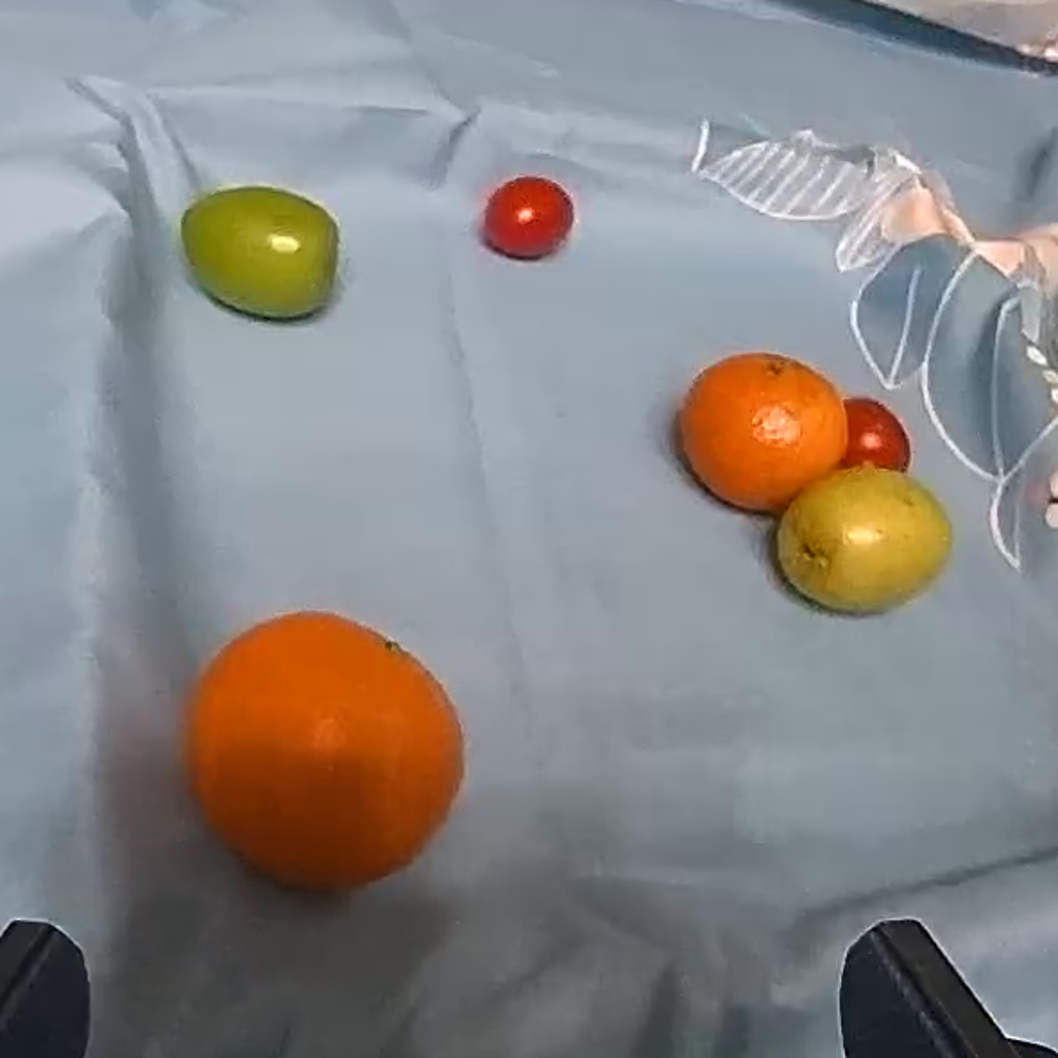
the on-screen vertical direction for getting the small red tomato seen at <525, 215> to the large orange seen at <323, 747> is down
Carrying the large orange seen at <323, 747> to the small red tomato seen at <525, 215> means a horizontal move to the right in the frame.
The side of the image the green fruit seen at <260, 251> must move toward to reach the yellow-green fruit seen at <860, 541> is the right.
the large orange seen at <323, 747> is the destination; in depth from the camera, the green fruit seen at <260, 251> goes closer
